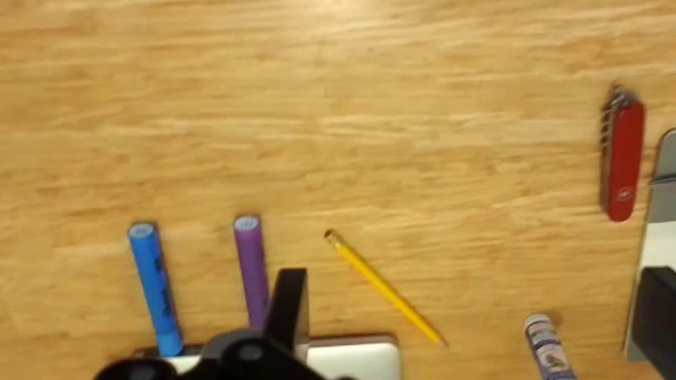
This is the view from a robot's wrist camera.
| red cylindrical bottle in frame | no |
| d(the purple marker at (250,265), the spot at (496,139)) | 18.9 centimeters |
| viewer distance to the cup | not in the image |
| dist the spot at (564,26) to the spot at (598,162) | 9.7 centimeters |
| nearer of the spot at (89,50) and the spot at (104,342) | the spot at (89,50) |
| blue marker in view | yes |
